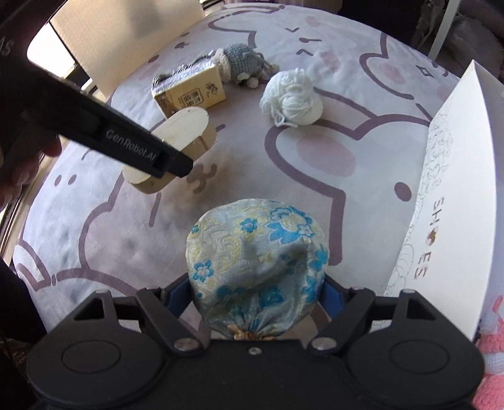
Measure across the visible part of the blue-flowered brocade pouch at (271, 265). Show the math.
Real size: about 6.6 cm
Opposite edges: (189, 278), (328, 257)
Size in pixels = sqrt((328 - 189)^2 + (278 - 257)^2) = 141 px
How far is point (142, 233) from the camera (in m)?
0.21
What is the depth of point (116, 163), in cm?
25.4
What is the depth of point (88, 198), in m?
0.24
